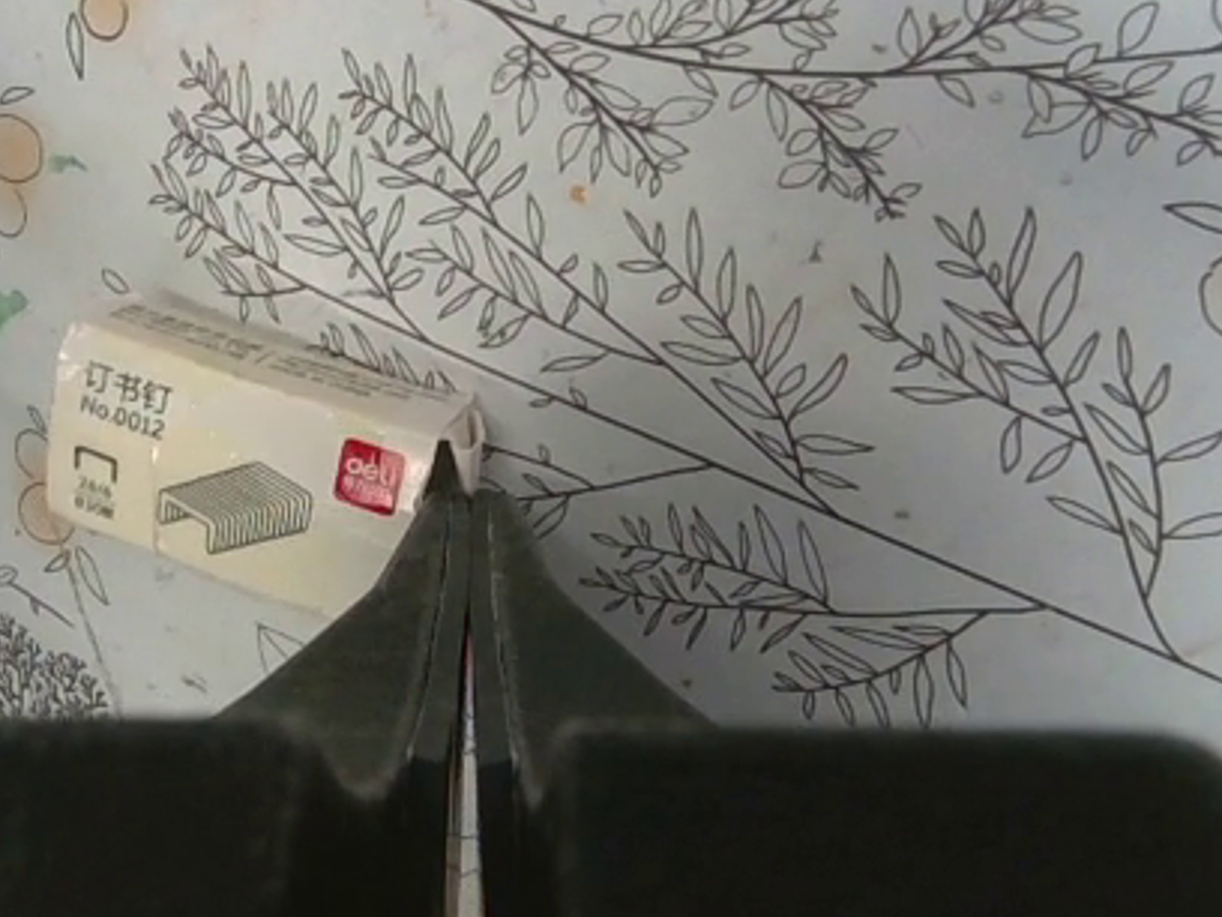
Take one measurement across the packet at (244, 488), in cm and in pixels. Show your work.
Physical size ≈ 3.4 cm
Edges: (215, 578), (294, 339)
Apparent size = √((294 - 215)² + (578 - 339)²) = 252 px
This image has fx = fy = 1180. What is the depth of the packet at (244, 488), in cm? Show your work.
Distance from the camera = focal length · physical size / apparent size = 1180 · 3.4 / 252 = 15.9 cm
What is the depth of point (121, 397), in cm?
15.6
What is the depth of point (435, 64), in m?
0.151
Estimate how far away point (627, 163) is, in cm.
14.2
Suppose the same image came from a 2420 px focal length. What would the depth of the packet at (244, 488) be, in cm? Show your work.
Distance from the camera = focal length · physical size / apparent size = 2420 · 3.4 / 252 = 32.7 cm
